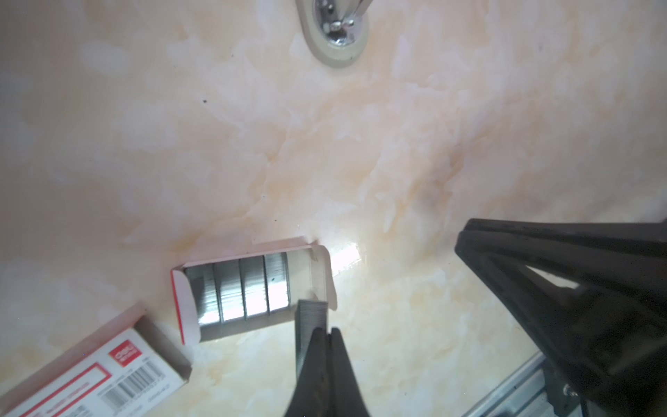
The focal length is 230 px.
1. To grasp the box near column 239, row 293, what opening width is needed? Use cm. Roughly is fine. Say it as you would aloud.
Five centimetres
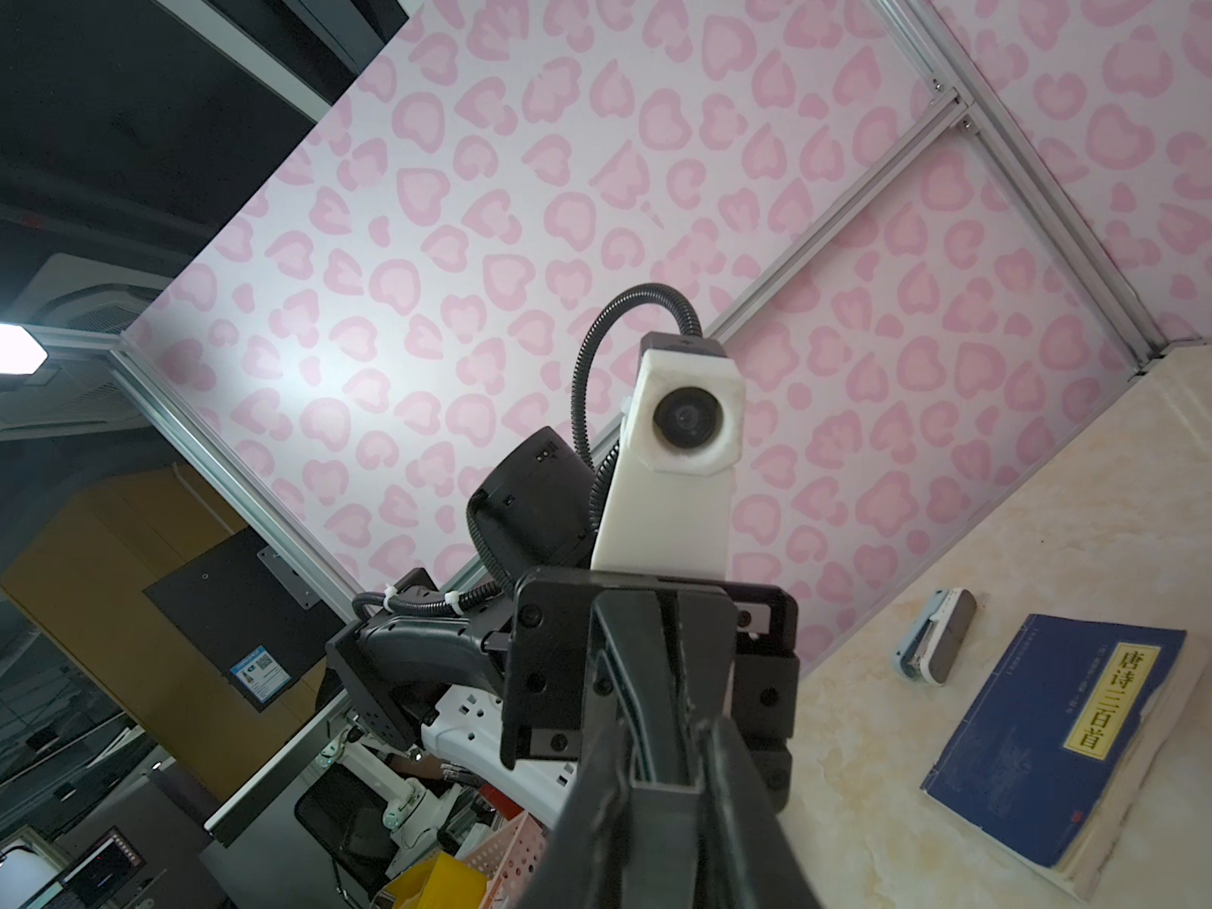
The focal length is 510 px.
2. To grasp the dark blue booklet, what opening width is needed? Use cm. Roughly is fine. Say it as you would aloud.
Eleven centimetres
